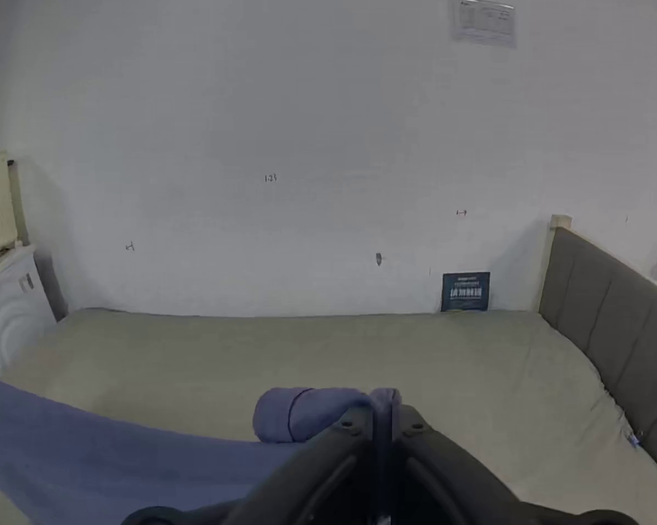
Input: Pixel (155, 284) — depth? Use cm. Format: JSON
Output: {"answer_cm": 117.0}
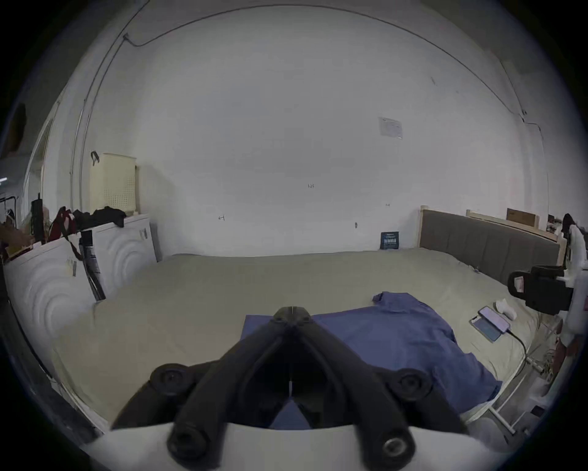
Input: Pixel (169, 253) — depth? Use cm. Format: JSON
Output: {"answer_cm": 121.2}
